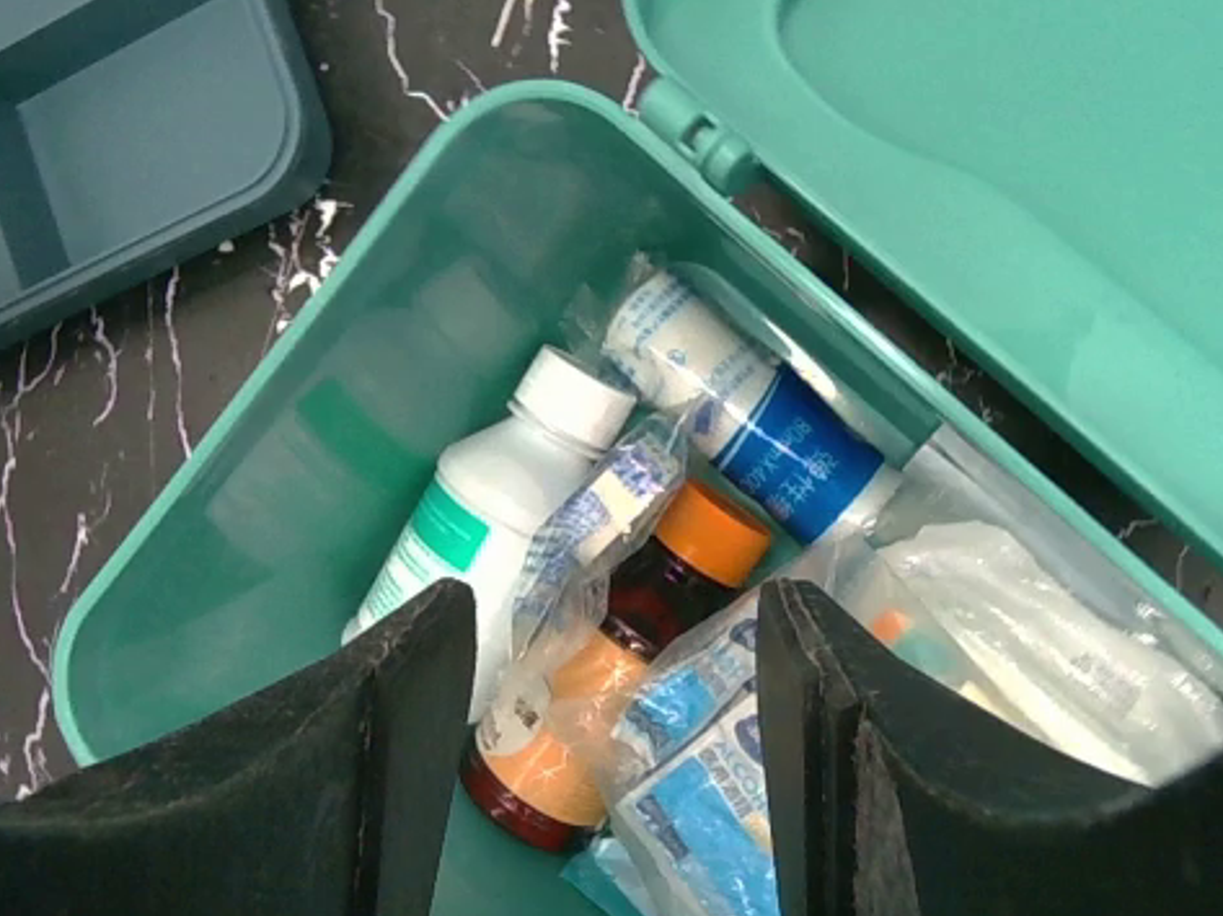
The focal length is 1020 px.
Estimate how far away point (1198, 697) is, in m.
0.234
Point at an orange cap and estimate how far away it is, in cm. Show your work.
Location: (709, 531)
Edges: (692, 566), (735, 501)
Span in pixels = sqrt((735 - 692)**2 + (566 - 501)**2) = 78 px
Actual span ~ 2.0 cm
Distance from the camera = focal length * actual span / span in pixels = 1020 * 2.0 / 78 = 26.2 cm
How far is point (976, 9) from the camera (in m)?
0.191
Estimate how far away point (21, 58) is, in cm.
31.4
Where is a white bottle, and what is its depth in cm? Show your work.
Location: (761, 428)
Edges: (626, 298), (867, 525)
Span in pixels = sqrt((867 - 626)**2 + (525 - 298)**2) = 331 px
Actual span ~ 8.2 cm
Distance from the camera = focal length * actual span / span in pixels = 1020 * 8.2 / 331 = 25.3 cm
